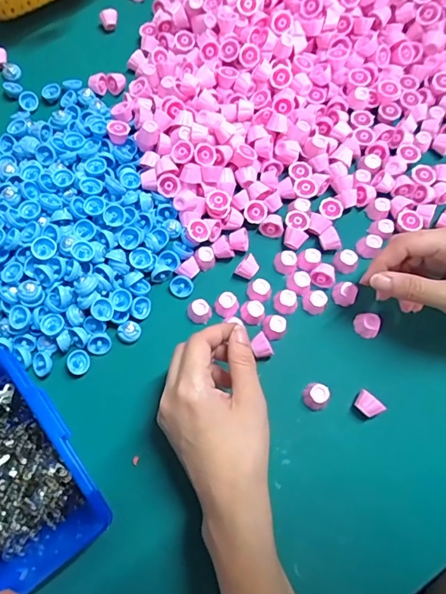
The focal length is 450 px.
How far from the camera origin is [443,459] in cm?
38.2

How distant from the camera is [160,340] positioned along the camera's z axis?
1.248 feet

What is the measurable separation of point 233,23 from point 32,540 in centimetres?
46.8

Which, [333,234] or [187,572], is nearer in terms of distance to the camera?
[187,572]

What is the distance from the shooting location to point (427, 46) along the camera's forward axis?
479 millimetres

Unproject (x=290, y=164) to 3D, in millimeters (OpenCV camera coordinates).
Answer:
(61, -125, 430)

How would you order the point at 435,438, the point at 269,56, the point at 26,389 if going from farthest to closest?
the point at 269,56, the point at 435,438, the point at 26,389

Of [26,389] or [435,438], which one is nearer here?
[26,389]

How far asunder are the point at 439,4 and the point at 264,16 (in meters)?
0.19

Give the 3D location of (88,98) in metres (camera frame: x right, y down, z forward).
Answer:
(-0.137, -0.201, 0.432)

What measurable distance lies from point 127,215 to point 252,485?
22.8cm

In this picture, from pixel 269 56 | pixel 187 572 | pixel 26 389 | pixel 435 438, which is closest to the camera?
pixel 26 389

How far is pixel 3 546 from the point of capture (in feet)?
0.95

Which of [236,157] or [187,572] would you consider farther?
[236,157]

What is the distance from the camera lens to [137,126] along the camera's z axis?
41.8cm

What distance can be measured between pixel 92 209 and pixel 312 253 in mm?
194

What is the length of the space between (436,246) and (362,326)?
0.09 m

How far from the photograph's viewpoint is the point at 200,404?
0.949 feet

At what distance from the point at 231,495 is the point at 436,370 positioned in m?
0.21

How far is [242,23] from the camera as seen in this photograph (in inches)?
17.10

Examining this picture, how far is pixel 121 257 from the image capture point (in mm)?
368

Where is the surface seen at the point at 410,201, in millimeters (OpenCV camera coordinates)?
(166, -89, 435)

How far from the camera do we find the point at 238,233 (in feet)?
1.31
